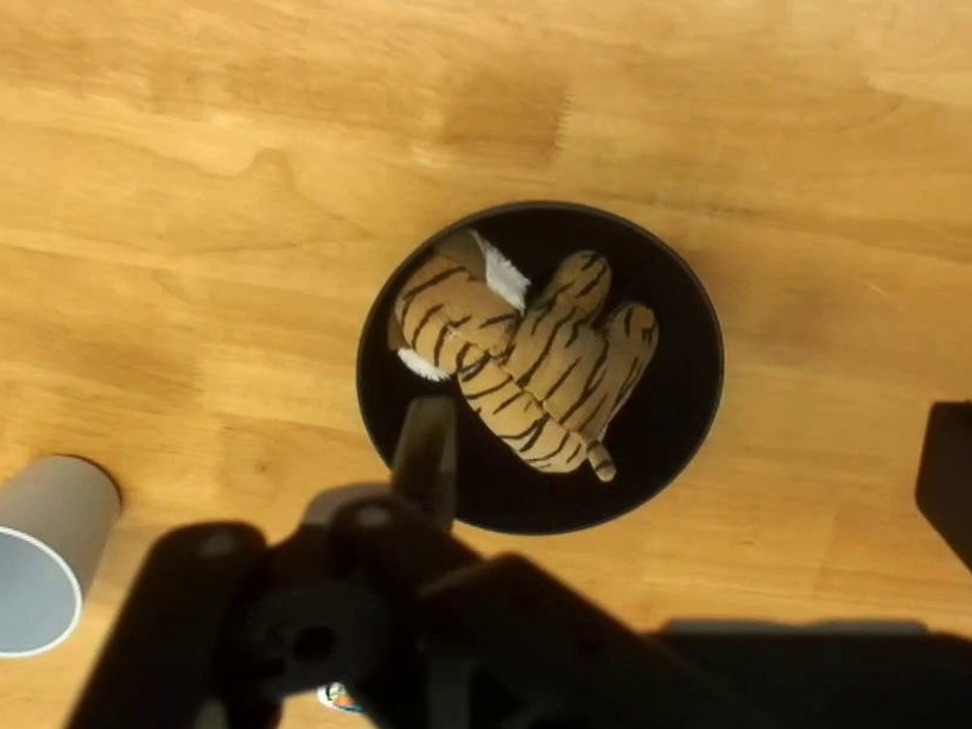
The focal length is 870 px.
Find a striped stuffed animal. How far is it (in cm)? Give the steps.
Location: (560, 368)
Edges: (432, 252), (621, 406)
Size in pixels = sqrt((621 - 432)^2 + (406 - 252)^2) = 244 px
Physical size ≈ 11.1 cm
Depth = focal length * physical size / size in pixels = 870 * 11.1 / 244 = 39.6 cm
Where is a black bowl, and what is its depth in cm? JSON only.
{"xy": [677, 380], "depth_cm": 44.2}
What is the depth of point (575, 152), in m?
0.43
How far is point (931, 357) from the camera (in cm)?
48.5
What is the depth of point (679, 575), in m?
0.53
